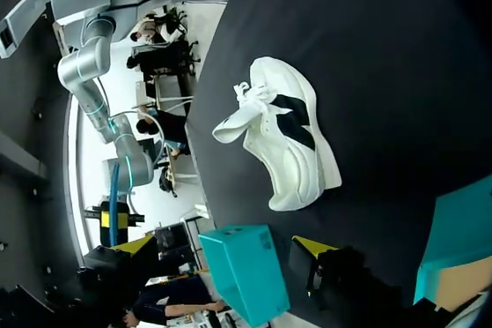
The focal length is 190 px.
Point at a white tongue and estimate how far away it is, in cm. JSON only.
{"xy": [232, 127], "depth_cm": 25.2}
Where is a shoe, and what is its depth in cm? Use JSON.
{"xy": [275, 115], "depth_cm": 26.3}
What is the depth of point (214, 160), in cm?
79.9
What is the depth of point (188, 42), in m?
3.11
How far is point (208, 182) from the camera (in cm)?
94.5
